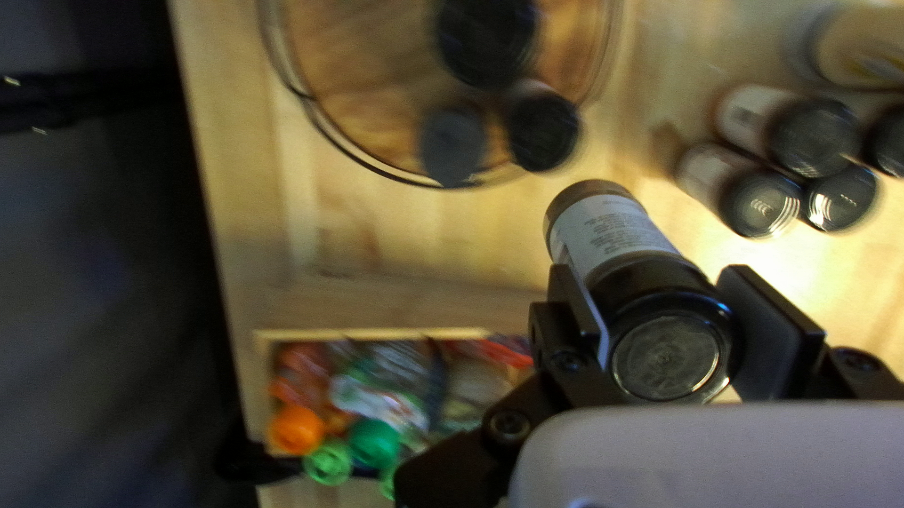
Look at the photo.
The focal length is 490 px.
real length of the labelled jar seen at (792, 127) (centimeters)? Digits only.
9.9
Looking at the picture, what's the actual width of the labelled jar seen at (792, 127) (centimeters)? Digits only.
4.5
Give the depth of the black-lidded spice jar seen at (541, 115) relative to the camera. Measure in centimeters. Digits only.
27.2
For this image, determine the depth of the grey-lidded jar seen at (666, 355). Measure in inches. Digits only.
5.6
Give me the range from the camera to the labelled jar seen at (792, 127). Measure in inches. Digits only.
11.4
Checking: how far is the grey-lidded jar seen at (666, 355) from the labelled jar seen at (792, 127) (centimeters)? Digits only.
22.8
